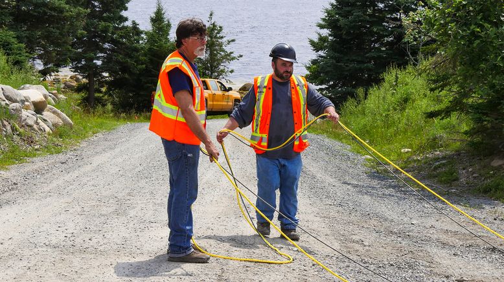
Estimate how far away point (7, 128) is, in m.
12.30
